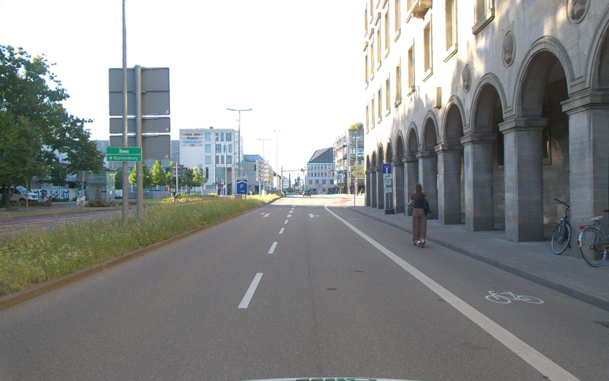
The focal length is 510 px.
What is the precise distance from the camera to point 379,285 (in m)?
8.41

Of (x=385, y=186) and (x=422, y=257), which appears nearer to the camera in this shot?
(x=422, y=257)

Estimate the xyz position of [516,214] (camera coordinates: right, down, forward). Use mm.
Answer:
(5756, 711, 14216)

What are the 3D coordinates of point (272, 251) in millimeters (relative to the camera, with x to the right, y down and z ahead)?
(-922, 1546, 12864)

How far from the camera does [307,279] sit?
8.86 meters

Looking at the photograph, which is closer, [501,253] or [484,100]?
[501,253]

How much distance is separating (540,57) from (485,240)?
4.92 metres

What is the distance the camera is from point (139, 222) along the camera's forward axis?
16513 millimetres

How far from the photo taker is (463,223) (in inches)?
839

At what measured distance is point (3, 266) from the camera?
7775 millimetres

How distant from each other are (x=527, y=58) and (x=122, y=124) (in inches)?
489

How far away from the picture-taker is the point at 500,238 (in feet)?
48.3

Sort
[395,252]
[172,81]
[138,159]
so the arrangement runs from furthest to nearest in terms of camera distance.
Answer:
[172,81] > [138,159] > [395,252]

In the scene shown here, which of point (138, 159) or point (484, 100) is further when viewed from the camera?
point (484, 100)

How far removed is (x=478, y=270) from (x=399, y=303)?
3.69 meters

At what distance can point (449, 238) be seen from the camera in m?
15.6

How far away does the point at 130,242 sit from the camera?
12.1 m

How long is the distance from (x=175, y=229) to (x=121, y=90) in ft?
16.1

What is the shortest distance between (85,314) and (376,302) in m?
3.78

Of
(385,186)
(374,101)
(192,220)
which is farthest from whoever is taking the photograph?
(374,101)

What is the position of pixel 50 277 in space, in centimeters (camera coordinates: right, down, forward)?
(-405, 134, 801)

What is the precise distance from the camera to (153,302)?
6.99 metres

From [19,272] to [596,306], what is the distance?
27.0 ft
